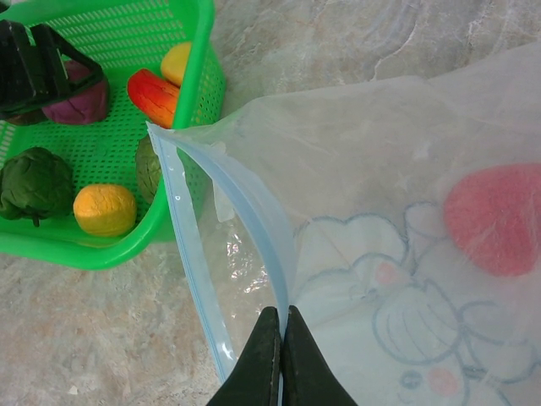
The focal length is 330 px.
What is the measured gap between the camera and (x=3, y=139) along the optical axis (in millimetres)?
434

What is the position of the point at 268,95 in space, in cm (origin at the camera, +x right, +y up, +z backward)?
(-0.5, 11.1, -33.9)

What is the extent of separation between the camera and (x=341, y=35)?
0.33 m

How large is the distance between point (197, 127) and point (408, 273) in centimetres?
21.2

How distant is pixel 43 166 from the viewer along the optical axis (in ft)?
1.18

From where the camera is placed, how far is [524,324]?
0.701ft

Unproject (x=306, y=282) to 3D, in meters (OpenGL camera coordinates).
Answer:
(0.026, -0.064, -0.267)

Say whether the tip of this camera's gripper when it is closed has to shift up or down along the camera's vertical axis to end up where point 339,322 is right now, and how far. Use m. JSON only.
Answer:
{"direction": "down", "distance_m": 0.057}

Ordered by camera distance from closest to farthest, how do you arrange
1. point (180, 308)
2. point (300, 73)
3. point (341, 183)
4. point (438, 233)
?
1. point (438, 233)
2. point (341, 183)
3. point (180, 308)
4. point (300, 73)

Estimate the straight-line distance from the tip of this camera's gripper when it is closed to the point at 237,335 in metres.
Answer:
0.20

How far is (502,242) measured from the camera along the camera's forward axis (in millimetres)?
230

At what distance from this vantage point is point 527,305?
0.21 metres

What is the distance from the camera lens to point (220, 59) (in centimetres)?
37.4

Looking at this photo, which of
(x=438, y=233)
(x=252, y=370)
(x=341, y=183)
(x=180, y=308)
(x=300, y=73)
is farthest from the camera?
(x=300, y=73)

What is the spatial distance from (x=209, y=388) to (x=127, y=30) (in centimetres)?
36.2

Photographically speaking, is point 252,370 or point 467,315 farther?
point 467,315

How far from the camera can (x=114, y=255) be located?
231 millimetres

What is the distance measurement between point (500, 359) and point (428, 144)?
16.3 cm

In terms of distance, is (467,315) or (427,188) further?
(427,188)

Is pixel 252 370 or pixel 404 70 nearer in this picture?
pixel 252 370

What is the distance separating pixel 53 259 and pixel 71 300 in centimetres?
13.7

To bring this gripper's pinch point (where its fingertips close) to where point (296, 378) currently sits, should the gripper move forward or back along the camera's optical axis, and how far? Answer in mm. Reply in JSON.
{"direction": "back", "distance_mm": 37}

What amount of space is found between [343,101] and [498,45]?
13.3cm

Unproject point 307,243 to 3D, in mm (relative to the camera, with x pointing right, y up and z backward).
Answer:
(28, -33, -274)

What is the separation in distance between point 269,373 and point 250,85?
33.0cm

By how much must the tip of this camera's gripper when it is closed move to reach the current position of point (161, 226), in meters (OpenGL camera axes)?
(-0.083, 0.018, -0.143)

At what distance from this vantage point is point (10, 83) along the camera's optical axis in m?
0.28
